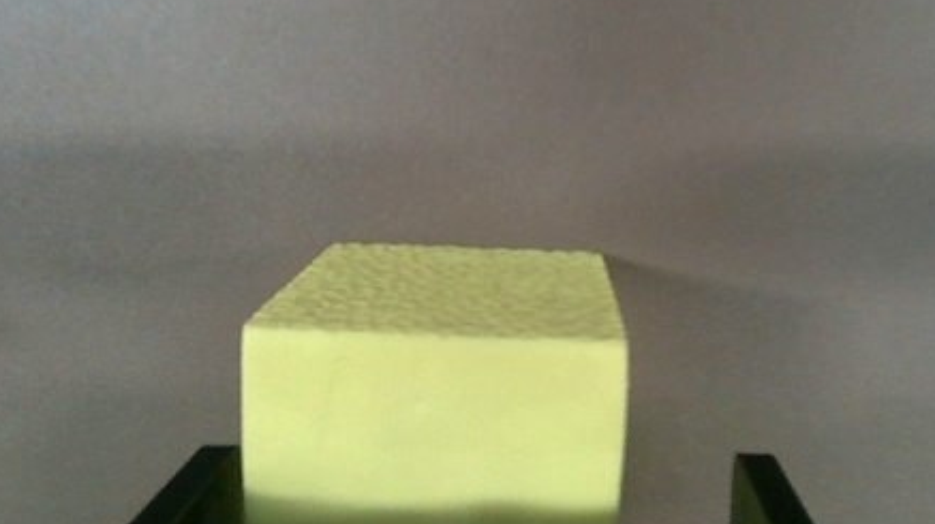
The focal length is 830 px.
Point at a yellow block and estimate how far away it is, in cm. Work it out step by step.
Location: (437, 386)
Opposite edges: (244, 465), (619, 465)
Size in the image = 619 - 244 = 375 px
True size ≈ 5.8 cm
Depth = focal length * true size / size in the image = 830 * 5.8 / 375 = 12.8 cm
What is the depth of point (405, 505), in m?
0.13
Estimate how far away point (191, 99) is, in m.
0.18
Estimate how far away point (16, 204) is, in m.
0.18
